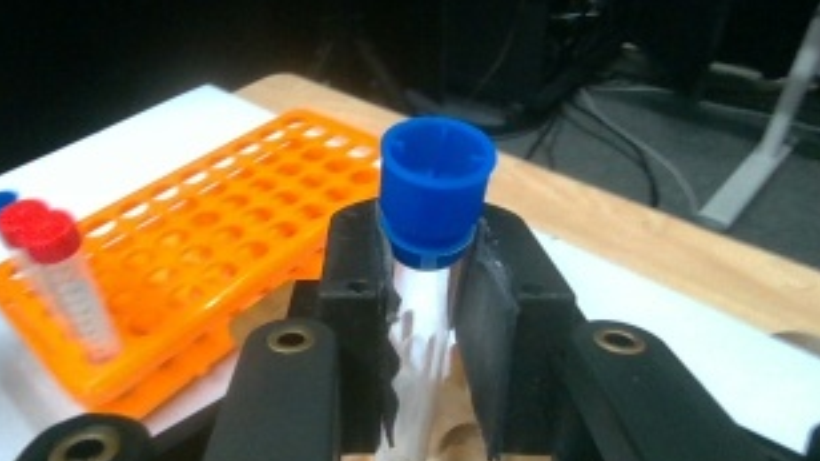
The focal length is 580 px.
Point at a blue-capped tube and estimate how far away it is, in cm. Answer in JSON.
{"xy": [437, 153], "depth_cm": 7.2}
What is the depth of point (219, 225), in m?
0.337
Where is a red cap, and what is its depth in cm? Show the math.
Pixel: (51, 241)
Endpoints: (33, 260), (73, 220)
Size in the image = √((73 - 33)² + (260 - 220)²) = 57 px
Real size ≈ 2.0 cm
Distance from the camera = focal length · real size / size in the image = 580 · 2.0 / 57 = 20.4 cm
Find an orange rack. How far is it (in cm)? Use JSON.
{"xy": [214, 235], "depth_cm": 33.3}
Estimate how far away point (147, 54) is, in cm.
121.1
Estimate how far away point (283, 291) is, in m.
0.238
